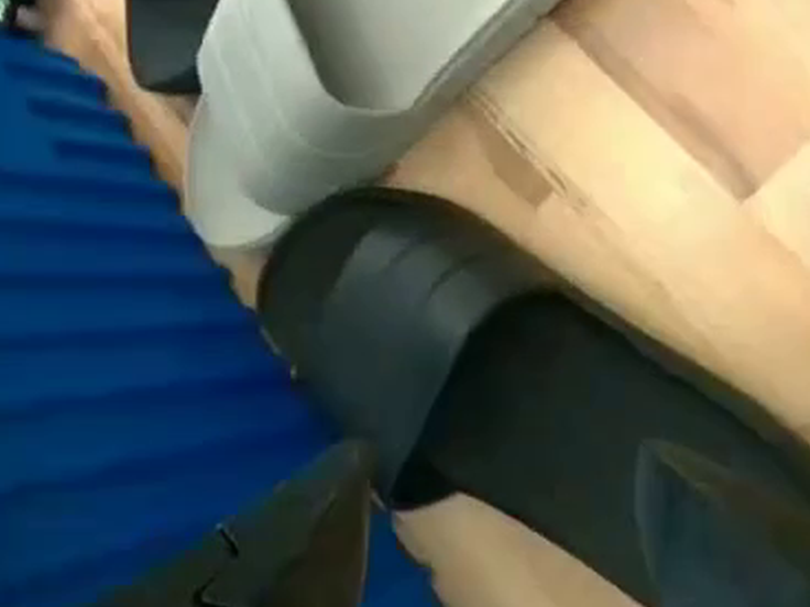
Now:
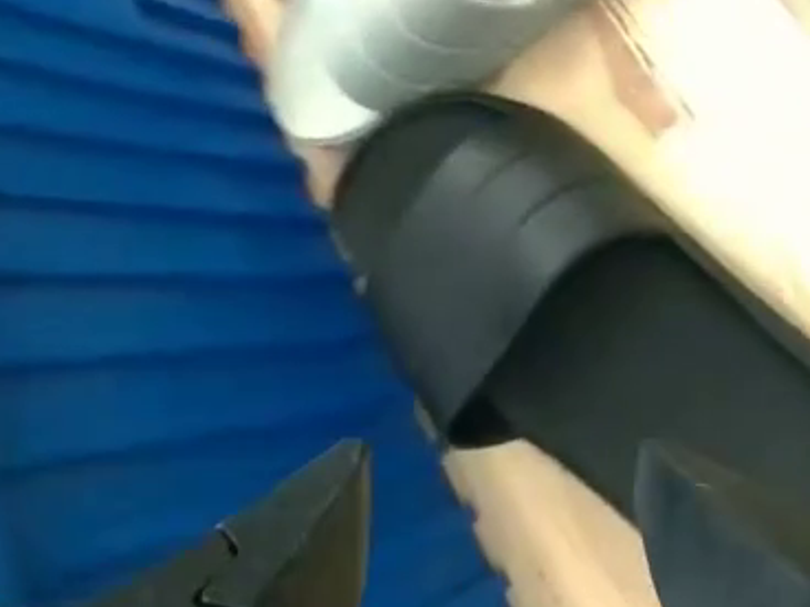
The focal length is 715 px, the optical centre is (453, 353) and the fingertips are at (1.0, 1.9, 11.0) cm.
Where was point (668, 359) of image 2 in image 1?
[577, 399]
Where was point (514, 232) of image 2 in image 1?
[425, 304]
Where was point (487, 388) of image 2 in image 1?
[423, 447]
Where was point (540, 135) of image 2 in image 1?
[436, 218]
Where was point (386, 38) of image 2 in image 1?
[286, 151]
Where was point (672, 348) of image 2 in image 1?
[579, 389]
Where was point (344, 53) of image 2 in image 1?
[250, 168]
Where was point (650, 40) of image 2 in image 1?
[518, 126]
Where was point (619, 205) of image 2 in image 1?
[513, 269]
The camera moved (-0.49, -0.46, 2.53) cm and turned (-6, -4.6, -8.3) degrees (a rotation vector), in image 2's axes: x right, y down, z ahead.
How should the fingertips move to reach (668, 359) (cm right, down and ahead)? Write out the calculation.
In image 1: (577, 399)
Lens distortion: small
Without the rotation = (577, 399) rotated by (6, 4.6, 8.3) degrees = (634, 346)
Shift in x = 634 − 668 = -34 px
Pixels from centre = 634 − 453 = 181 px
Depth = (focal length × move right − pixels from centre × move ahead) / shift = (715 × (-0.49) − 181 × 2.53) / (-34) = (-350.35 − 457.93) / (-34) = -808.28 / (-34) = 23.8 cm
Right of the camera = (x − centre x) × depth / focal length = (668 − 453) × 23.8 / 715 = 7.2 cm
Down from the camera = (y − centre y) × depth / focal length = (359 − 353) × 23.8 / 715 = 0.2 cm
Offset = (right, down, depth) − fingertips = (7.2, 0.2, 23.8) − (1.0, 1.9, 11.0) = (6.2, -1.7, 12.8) cm
Between the fingers? no
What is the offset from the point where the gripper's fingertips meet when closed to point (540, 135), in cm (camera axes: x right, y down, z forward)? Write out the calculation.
In image 1: (436, 218)
Lens distortion: small
Without the rotation = (436, 218) rotated by (6, 4.6, 8.3) degrees = (519, 142)
Shift in x = 519 − 540 = -21 px
Pixels from centre = 519 − 453 = 66 px
Depth = (focal length × move right − pixels from centre × move ahead) / shift = (715 × (-0.49) − 66 × 2.53) / (-21) = (-350.35 − 166.98) / (-21) = -517.33 / (-21) = 24.6 cm
Right of the camera = (x − centre x) × depth / focal length = (540 − 453) × 24.6 / 715 = 3.0 cm
Down from the camera = (y − centre y) × depth / focal length = (135 − 353) × 24.6 / 715 = -7.5 cm
Offset = (right, down, depth) − fingertips = (3.0, -7.5, 24.6) − (1.0, 1.9, 11.0) = (2.0, -9.4, 13.6) cm
Between the fingers? no
